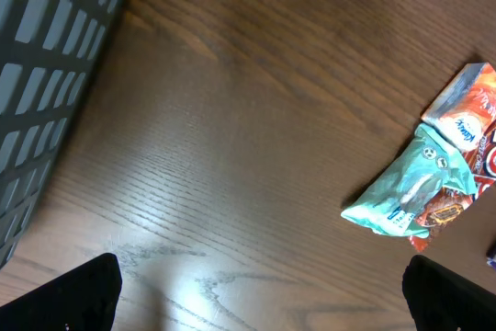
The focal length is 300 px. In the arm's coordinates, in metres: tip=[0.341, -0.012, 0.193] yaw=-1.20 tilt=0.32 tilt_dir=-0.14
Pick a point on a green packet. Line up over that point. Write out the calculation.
Green packet: pixel (430, 168)
Spot straight below the gripper: (225, 163)
Error right in the picture ≈ 0.191 m
Error up in the picture ≈ -0.001 m
Picture right, in the arm's axes = (cos(yaw), sin(yaw)) = (cos(-1.20), sin(-1.20)) = (0.362, -0.932)
Picture up, in the arm's axes = (-sin(yaw), cos(yaw)) = (0.932, 0.362)
Move = error right × picture right + error up × picture up = 0.191 × (0.362, -0.932) + (-0.001) × (0.932, 0.362) = (0.068, -0.178) m
New position = tip + move = (0.341, -0.012) + (0.068, -0.178) = (0.409, -0.190) m
Distance to move = √(0.068² + (-0.178)²) = 0.191 m
Lined up to begin with (within 0.02 m)? 0.191 ≥ 0.02, so no
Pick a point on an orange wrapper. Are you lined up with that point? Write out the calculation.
Orange wrapper: pixel (471, 102)
Spot straight below the gripper: (225, 163)
Error right in the picture ≈ 0.230 m
Error up in the picture ≈ 0.061 m
Picture right, in the arm's axes = (cos(yaw), sin(yaw)) = (cos(-1.20), sin(-1.20)) = (0.362, -0.932)
Picture up, in the arm's axes = (-sin(yaw), cos(yaw)) = (0.932, 0.362)
Move = error right × picture right + error up × picture up = 0.230 × (0.362, -0.932) + 0.061 × (0.932, 0.362) = (0.140, -0.192) m
New position = tip + move = (0.341, -0.012) + (0.140, -0.192) = (0.481, -0.204) m
Distance to move = √(0.140² + (-0.192)²) = 0.238 m
Lined up (within 0.02 m)? 0.238 ≥ 0.02, so no
